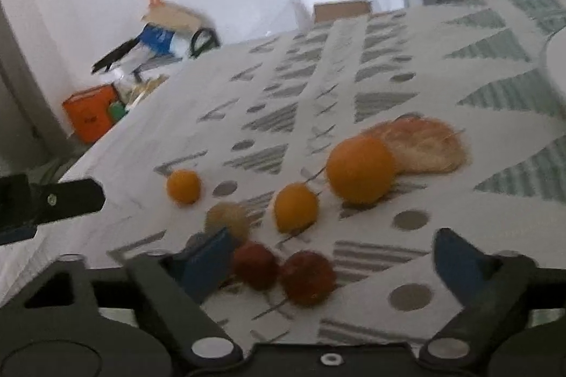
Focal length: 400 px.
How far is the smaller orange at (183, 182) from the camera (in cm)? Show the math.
Actual span: about 2.5 cm
Opposite edges: (183, 169), (183, 205)
Span in the image = 205 - 169 = 36 px
Distance from the camera = focal length * actual span / span in the image = 400 * 2.5 / 36 = 27.8 cm
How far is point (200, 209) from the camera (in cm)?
26.0
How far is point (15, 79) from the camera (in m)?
2.097
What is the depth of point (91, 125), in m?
2.272
